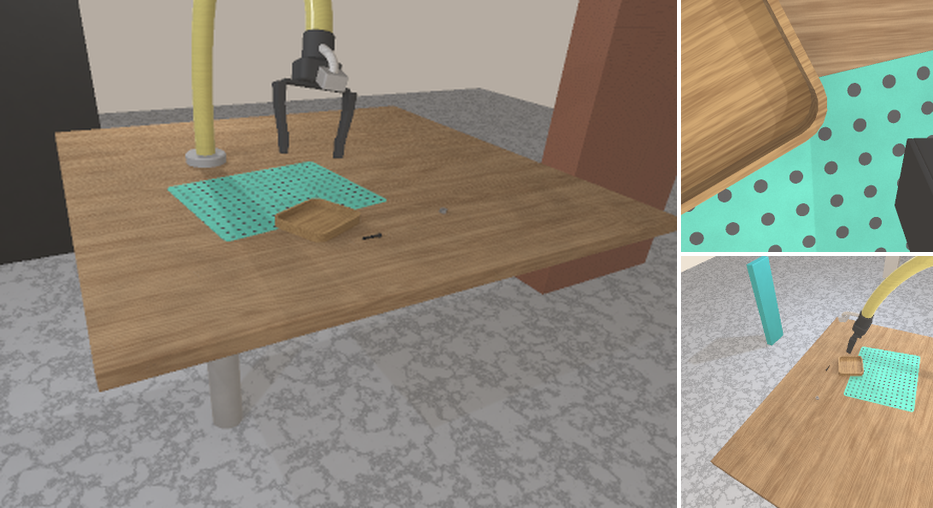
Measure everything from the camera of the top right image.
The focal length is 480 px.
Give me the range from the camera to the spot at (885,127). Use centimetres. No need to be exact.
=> approximately 27 centimetres
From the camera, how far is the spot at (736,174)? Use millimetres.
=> approximately 237 millimetres
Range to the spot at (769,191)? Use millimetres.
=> approximately 262 millimetres
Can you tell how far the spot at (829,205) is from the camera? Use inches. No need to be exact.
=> approximately 11 inches
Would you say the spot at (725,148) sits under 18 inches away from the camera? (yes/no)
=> yes
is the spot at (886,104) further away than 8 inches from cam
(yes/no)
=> yes
